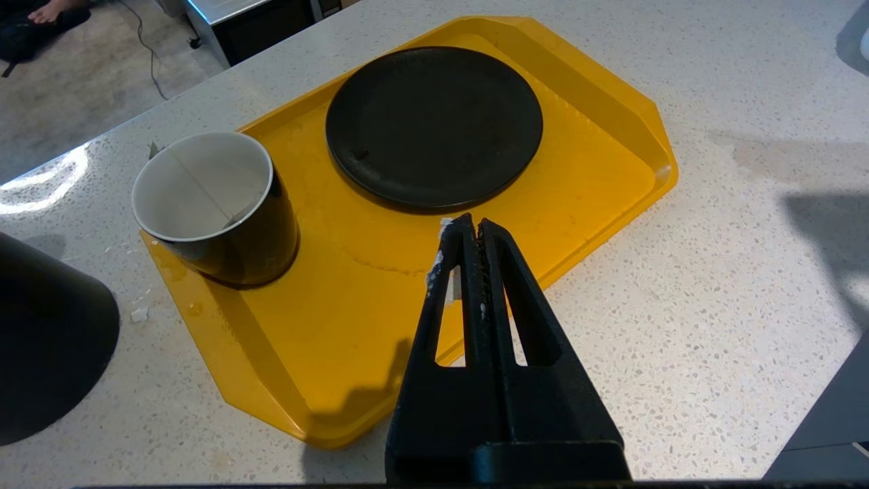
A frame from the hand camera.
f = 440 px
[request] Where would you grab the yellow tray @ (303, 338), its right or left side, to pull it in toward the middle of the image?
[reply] right
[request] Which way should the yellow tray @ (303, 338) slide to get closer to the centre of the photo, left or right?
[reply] right
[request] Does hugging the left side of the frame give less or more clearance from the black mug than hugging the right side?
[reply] less
